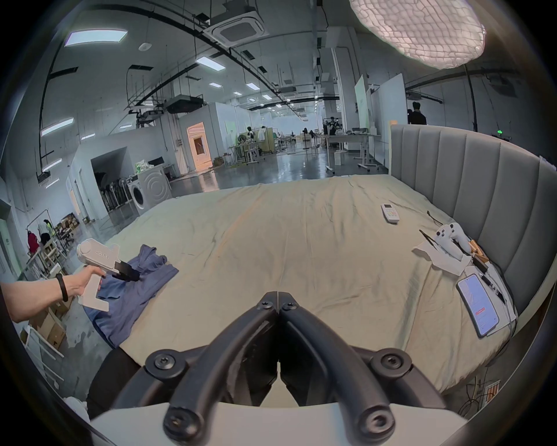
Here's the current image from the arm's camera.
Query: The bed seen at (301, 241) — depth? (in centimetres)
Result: around 49.7 centimetres
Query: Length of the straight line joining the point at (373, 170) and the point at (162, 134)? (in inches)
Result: around 328.0 inches
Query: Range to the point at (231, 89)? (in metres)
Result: around 5.543 metres
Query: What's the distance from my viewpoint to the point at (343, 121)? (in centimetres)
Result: around 479.3 centimetres
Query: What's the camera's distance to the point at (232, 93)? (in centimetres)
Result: around 565.7 centimetres
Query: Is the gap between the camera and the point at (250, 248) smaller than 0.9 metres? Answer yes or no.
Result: yes
